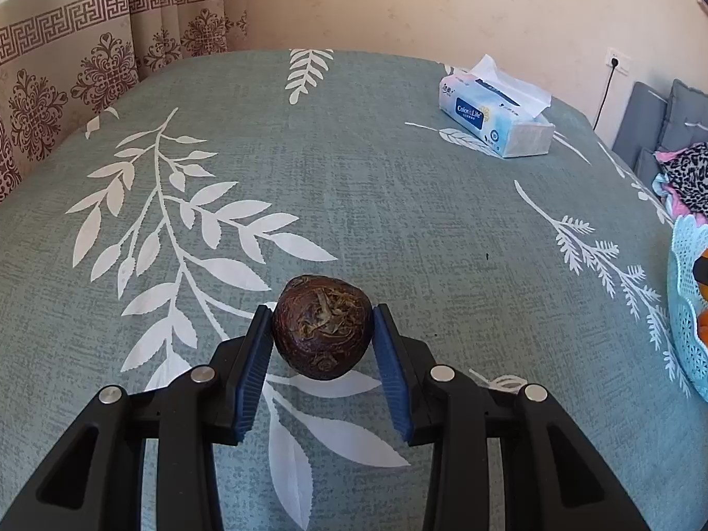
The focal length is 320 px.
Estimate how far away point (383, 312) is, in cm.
11.0
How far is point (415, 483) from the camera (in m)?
0.100
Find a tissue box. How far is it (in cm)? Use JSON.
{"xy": [491, 115], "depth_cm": 28.0}
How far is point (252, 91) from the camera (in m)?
0.365
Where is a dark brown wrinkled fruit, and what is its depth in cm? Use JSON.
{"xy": [324, 323], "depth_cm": 10.5}
